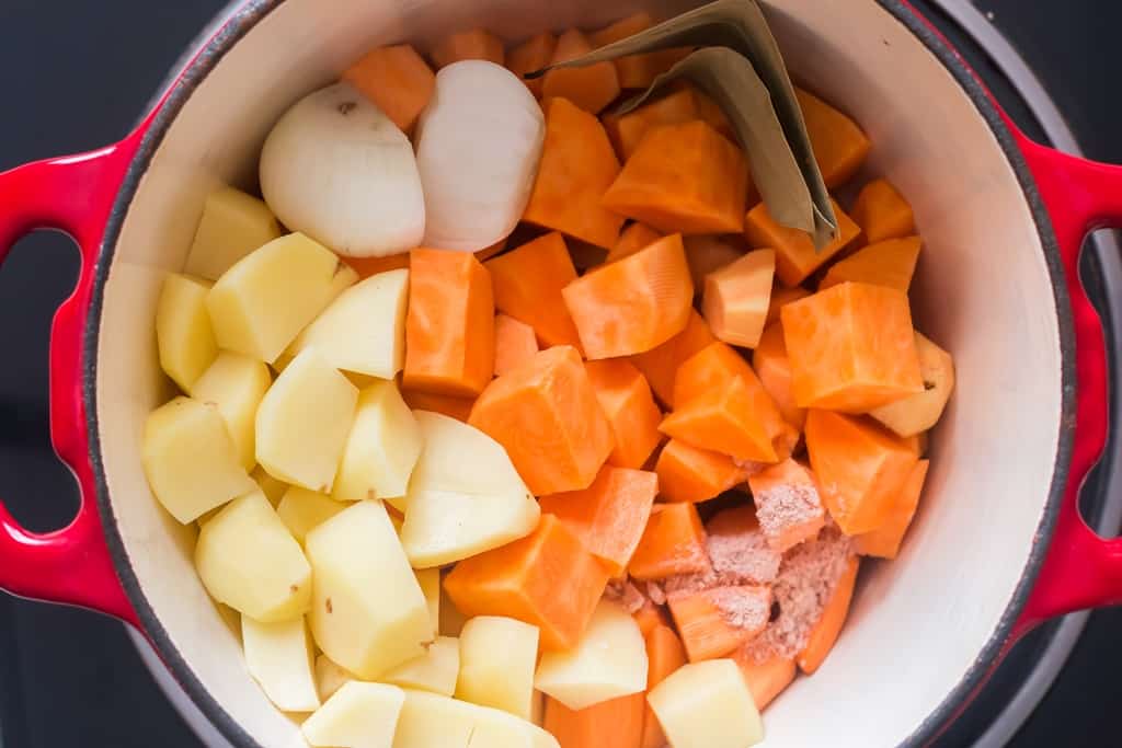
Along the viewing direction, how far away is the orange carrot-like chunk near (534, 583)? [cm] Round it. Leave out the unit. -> 45
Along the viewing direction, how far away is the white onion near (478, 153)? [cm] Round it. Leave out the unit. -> 46
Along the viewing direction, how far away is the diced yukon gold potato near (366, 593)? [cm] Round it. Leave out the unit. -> 43
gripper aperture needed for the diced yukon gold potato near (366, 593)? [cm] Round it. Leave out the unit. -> 3
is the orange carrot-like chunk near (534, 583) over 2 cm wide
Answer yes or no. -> Yes
